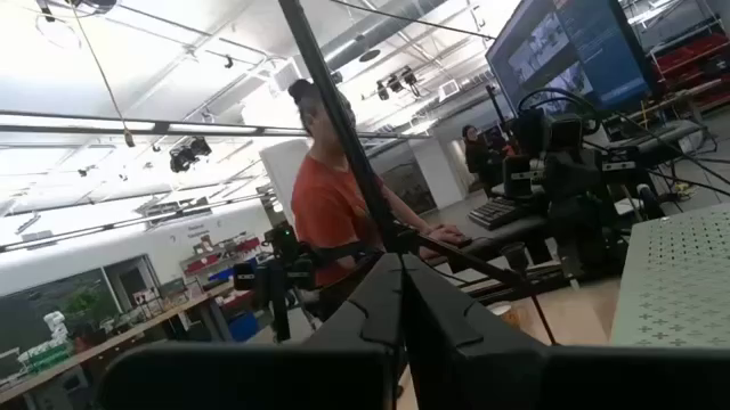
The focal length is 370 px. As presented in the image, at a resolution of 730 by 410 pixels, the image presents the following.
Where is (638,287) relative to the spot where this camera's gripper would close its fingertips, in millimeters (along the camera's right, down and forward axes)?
(196, 43, 168)

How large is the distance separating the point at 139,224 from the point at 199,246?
74.7 centimetres

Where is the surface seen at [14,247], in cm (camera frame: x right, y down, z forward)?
(-372.4, 43.1, 387.3)

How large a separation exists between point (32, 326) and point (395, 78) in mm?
4928

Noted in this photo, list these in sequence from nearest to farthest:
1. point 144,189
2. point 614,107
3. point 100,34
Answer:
point 614,107 → point 100,34 → point 144,189

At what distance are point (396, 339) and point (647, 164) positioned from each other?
1196 mm

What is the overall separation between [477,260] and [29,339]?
4650mm

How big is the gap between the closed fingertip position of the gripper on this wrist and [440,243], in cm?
71.1

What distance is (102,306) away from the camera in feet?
13.512

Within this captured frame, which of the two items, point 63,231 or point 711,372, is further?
point 63,231

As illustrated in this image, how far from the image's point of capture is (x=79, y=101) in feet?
10.971

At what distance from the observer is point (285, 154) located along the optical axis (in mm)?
4582

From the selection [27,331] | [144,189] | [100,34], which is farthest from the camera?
[144,189]

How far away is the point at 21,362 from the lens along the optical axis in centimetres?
302.8

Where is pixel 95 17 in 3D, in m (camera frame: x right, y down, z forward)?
(-2.057, -1.442, 2.776)

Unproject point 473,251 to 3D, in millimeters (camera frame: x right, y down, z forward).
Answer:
(312, 127, 1065)

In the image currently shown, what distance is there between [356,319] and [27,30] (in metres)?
3.744

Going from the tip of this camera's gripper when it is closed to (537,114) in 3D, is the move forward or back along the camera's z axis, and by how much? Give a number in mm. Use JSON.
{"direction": "forward", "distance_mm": 516}

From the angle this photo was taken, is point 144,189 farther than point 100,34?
Yes

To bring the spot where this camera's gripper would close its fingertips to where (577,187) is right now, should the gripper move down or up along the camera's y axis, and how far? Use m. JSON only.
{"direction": "up", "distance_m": 0.047}

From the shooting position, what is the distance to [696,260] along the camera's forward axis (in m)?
0.282

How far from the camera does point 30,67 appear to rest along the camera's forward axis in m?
2.858

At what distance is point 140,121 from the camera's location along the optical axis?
151.47 inches

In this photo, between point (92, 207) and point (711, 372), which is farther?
point (92, 207)

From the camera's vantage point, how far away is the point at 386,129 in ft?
16.751

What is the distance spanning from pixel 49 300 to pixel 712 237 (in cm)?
516.5

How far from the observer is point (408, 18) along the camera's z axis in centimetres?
386.2
